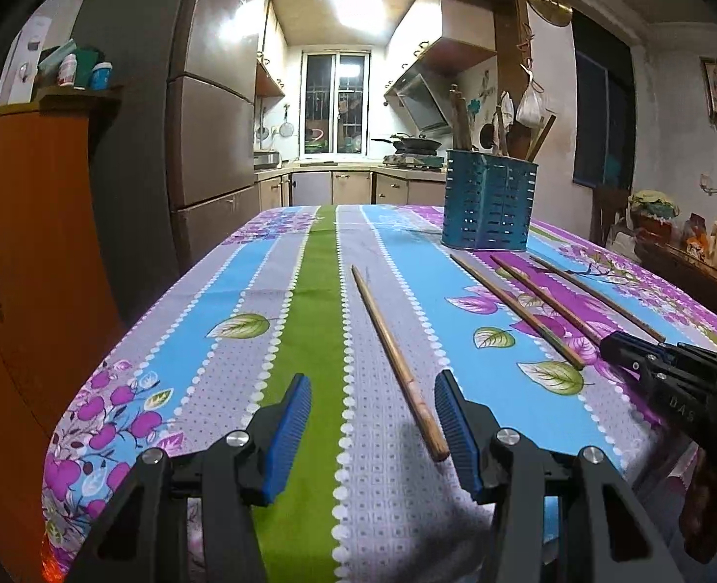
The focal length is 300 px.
Point (186,188) lies at roughly 621 millimetres from the camera.
The distance separating point (282,343) and point (537,450) is roughly 164 millimetres.
The camera sees point (141,330) at a depth of 203 millimetres.
Out of point (251,456) and point (621,314), the one further from the camera is point (621,314).
Going straight from point (251,456) to point (621,314) covers 343 millimetres.
Point (258,200) is at a depth of 1169 millimetres.
